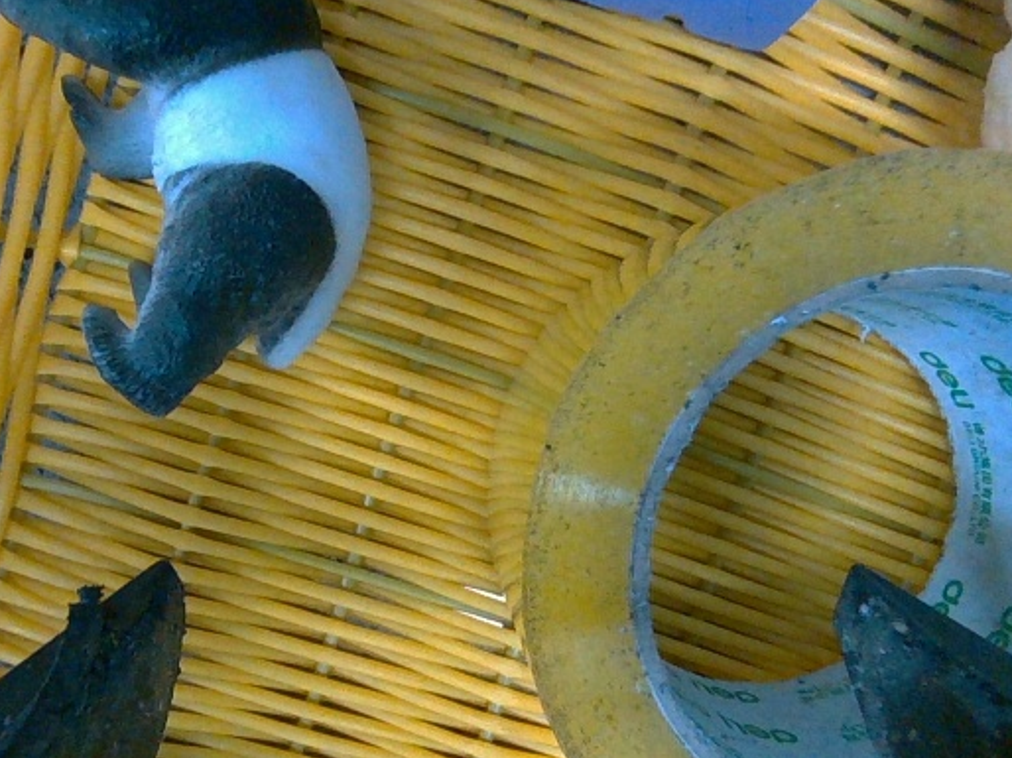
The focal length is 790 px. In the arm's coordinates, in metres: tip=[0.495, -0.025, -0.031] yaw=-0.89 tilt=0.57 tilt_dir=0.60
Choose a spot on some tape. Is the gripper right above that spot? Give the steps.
Tape: pixel (581, 560)
Spot straight below the gripper: (510, 591)
Offset right in the image ~ 0.010 m
Offset up in the image ~ 0.004 m
Image right, in the arm's axes = (cos(yaw), sin(yaw)) = (cos(-0.89), sin(-0.89)) = (0.629, -0.777)
Image up, in the arm's axes = (-sin(yaw), cos(yaw)) = (0.777, 0.629)
Move = offset right * image right + offset up * image up = 0.010 * (0.629, -0.777) + 0.004 * (0.777, 0.629) = (0.009, -0.005) m
Goal = tip + move = (0.495, -0.025) + (0.009, -0.005) = (0.504, -0.030) m
Distance to move = sqrt(0.009**2 + (-0.005)**2) = 0.010 m
Lined up (within 0.02 m)? 0.010 < 0.02, so yes
